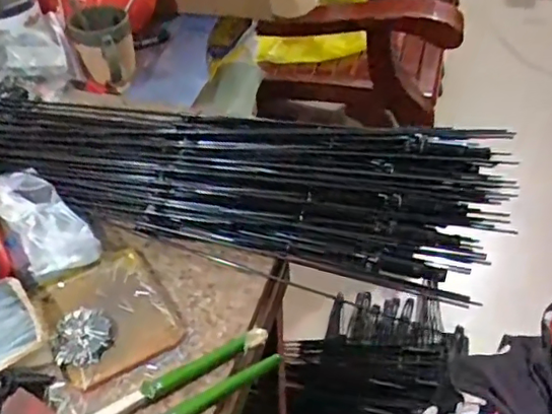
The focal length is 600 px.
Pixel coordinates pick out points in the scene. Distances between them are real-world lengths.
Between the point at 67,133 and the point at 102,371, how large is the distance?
27.5 cm

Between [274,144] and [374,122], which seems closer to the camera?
[274,144]

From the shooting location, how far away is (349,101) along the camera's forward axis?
5.501 ft

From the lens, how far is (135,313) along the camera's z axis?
1.705ft

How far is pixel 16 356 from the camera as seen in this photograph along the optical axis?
452mm

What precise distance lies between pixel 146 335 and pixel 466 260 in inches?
11.50

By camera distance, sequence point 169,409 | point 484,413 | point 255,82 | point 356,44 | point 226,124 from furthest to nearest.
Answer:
point 356,44, point 255,82, point 226,124, point 169,409, point 484,413

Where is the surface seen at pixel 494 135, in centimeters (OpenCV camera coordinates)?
(20.2, -6.6, 56.1)

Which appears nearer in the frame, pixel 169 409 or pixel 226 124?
pixel 169 409

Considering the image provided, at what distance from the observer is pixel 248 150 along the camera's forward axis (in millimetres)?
588

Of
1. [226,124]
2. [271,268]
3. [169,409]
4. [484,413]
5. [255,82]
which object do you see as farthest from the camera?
[255,82]

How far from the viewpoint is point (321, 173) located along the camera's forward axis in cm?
56.7

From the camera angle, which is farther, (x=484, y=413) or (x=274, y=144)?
(x=274, y=144)

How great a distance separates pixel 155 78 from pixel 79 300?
1.778 feet

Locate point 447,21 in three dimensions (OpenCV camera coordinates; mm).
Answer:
(378, -407, 1328)

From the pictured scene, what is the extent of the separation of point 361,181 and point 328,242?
0.065 meters

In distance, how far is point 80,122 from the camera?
2.107 ft

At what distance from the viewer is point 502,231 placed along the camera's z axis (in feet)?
1.787

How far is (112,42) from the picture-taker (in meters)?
0.825

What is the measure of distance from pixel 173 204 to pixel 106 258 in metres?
0.082

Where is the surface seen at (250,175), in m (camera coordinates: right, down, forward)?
(-0.025, -0.031, 0.580)

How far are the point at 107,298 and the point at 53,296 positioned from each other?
4.9 centimetres

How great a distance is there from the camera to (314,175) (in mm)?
569
